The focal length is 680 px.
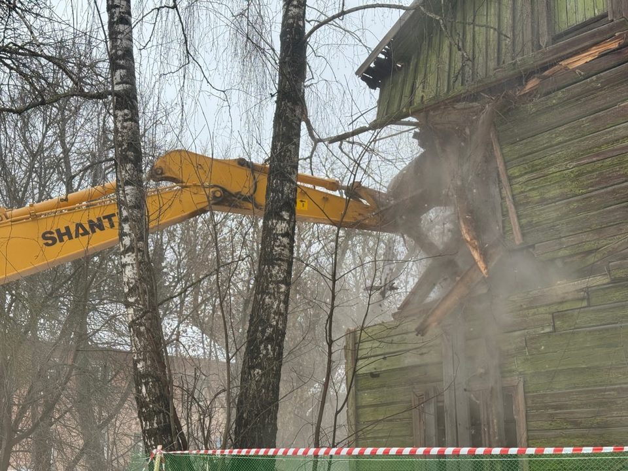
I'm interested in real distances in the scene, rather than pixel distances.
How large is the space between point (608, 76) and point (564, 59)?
2.09 ft

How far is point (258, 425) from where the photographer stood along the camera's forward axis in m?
5.57

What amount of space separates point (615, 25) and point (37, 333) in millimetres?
11666

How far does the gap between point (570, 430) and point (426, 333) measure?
2.22 metres

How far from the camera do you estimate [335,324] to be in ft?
86.1

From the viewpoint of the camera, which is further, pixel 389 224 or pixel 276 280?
pixel 389 224

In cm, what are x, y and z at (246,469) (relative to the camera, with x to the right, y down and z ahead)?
(-52, 178, 519)

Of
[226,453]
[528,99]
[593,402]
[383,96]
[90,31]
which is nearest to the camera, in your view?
[226,453]

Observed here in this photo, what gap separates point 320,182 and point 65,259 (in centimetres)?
336

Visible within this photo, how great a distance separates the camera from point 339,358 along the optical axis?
72.7ft

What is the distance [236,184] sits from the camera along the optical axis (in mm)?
8461

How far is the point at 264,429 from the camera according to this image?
220 inches

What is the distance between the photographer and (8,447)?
12.6 meters

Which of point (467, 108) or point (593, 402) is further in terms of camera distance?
point (467, 108)

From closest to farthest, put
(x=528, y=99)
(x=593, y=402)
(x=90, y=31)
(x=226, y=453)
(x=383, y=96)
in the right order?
(x=226, y=453), (x=90, y=31), (x=593, y=402), (x=528, y=99), (x=383, y=96)

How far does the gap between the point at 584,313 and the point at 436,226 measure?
3.50 m

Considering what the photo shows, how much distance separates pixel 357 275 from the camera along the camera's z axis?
2542 centimetres

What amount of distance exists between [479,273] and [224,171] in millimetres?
3338

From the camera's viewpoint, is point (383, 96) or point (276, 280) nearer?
point (276, 280)

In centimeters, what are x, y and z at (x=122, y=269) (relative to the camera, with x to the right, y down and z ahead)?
(-164, 29, 584)

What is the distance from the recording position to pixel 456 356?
854 centimetres

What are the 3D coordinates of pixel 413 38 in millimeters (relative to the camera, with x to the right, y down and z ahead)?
(1620, -3203, 11070)

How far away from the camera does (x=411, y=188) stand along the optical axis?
32.8 feet
